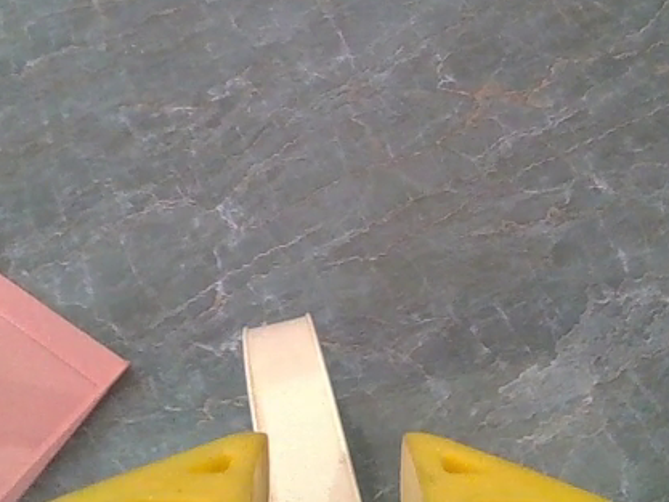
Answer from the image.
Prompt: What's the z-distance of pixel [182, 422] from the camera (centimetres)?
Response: Pixel [182, 422] sits about 28.0 centimetres away.

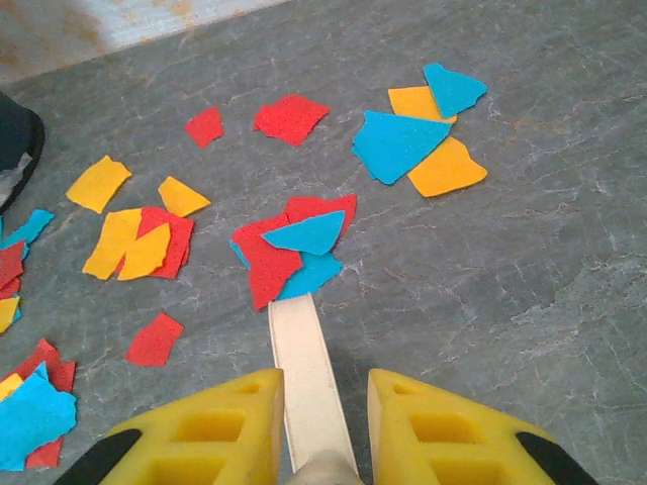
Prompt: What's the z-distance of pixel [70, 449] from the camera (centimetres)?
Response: Pixel [70, 449] sits about 29.3 centimetres away.

